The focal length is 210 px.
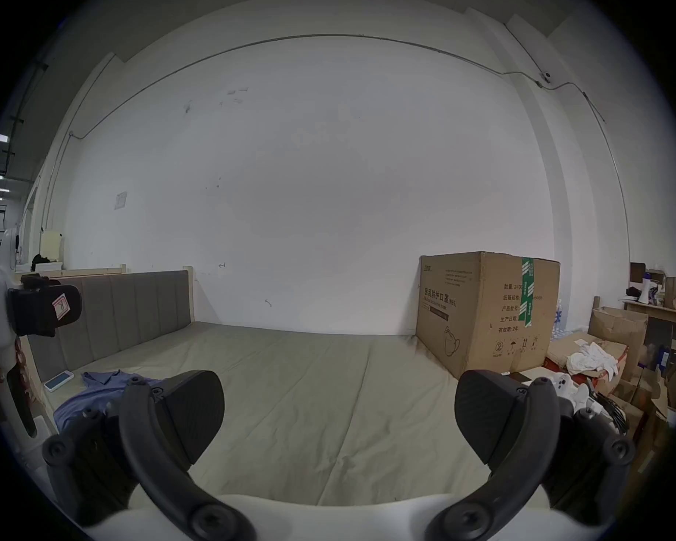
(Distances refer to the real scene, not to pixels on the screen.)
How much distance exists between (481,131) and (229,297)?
7.457 feet

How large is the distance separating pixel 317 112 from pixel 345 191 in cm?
66.0

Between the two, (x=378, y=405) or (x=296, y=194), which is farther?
(x=296, y=194)

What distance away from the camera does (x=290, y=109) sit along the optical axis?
119.9 centimetres

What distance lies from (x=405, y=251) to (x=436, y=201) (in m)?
0.399

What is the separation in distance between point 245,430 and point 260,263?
992mm

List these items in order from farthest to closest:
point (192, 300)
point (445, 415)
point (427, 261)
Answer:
point (192, 300) > point (427, 261) > point (445, 415)

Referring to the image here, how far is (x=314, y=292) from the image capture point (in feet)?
4.065

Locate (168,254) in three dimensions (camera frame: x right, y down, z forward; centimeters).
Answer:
(-127.4, -12.6, 123.3)

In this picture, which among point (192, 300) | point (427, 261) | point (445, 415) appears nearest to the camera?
point (445, 415)

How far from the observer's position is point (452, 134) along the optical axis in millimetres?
1184

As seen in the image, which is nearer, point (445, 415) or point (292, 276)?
point (445, 415)

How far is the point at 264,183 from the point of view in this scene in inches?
47.98

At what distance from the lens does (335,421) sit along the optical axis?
46.4 cm

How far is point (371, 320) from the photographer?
124.2 cm

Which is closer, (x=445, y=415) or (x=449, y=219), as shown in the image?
(x=445, y=415)

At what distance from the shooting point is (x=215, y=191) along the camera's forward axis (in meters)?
1.222

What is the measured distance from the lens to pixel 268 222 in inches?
48.31

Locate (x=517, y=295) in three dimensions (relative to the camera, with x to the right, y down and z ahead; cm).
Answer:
(69.9, 9.4, 61.1)

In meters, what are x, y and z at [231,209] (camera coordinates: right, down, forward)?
(-0.703, -0.405, 1.225)

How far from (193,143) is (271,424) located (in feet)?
6.243

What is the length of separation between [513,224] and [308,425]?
1780 millimetres

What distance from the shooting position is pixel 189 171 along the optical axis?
3.997 ft
